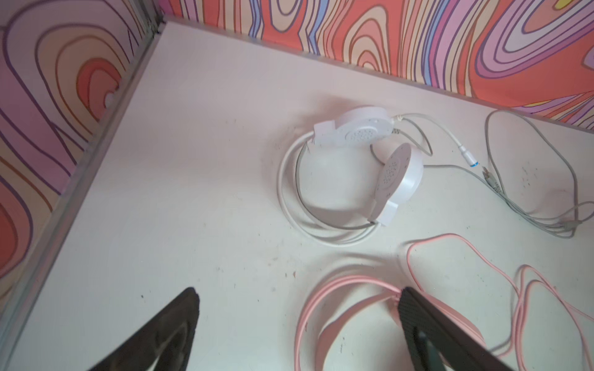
**Which object lies further away from the lens, point x=299, y=159 or point x=531, y=50?**
Point x=531, y=50

**what's the real distance point x=451, y=262 to point x=299, y=159**
31 centimeters

**Depth check: is point x=142, y=281 in front of point x=532, y=149 from the camera's point of view?**
Yes

**Camera distance of point x=487, y=125?**
49 centimeters

**is point x=451, y=262 further away than 19 centimeters from cam**
Yes

**How far from the camera would you say point x=377, y=67 is?**
50 centimeters

**Point x=487, y=125 is how far from point x=531, y=50?**
15 centimeters

